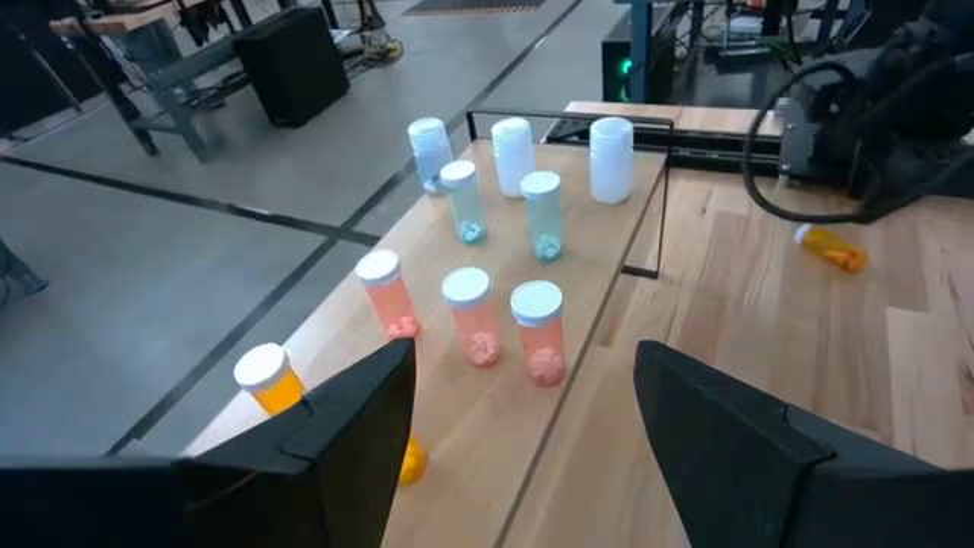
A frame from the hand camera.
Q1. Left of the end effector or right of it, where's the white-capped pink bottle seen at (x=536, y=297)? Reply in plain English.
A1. With respect to the fingers, the white-capped pink bottle seen at (x=536, y=297) is located on the right.

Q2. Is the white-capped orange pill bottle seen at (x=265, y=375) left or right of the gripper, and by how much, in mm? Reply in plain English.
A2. The left/right displacement of the white-capped orange pill bottle seen at (x=265, y=375) relative to the tool tip is 123 mm to the left.

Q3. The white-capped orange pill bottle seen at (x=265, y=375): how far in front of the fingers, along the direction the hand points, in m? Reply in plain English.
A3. Looking down the gripper's axis, the fingertips are behind the white-capped orange pill bottle seen at (x=265, y=375) by 0.117 m.

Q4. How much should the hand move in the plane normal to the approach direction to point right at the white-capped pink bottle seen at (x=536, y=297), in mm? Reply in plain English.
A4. To line the gripper up with the white-capped pink bottle seen at (x=536, y=297) in its own frame, it should move 13 mm to the right and 39 mm down.

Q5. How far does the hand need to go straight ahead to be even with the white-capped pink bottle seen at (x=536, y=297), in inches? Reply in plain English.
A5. The gripper's remaining advance to be level with the white-capped pink bottle seen at (x=536, y=297) is 5.3 in.

